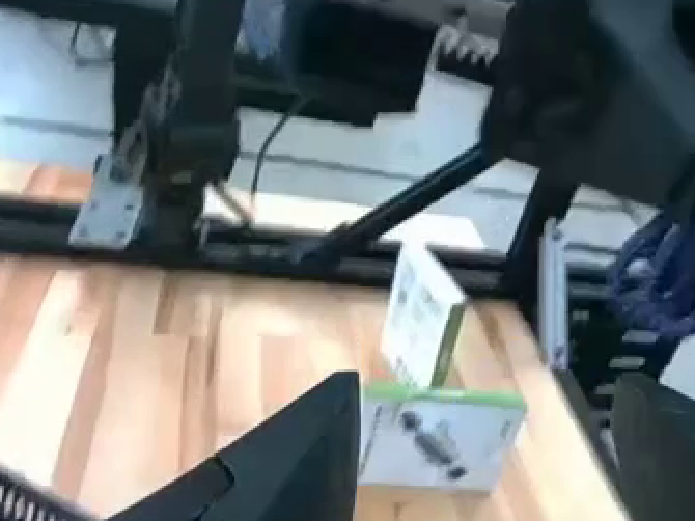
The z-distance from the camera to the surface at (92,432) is 474 mm.
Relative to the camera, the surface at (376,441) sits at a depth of 449 mm.
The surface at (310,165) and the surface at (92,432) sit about 2477 mm from each other.
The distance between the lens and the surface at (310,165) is 2896 mm.
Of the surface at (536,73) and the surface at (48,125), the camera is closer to the surface at (536,73).
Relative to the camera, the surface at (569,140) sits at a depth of 147 mm.
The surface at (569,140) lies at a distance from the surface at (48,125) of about 2895 mm.
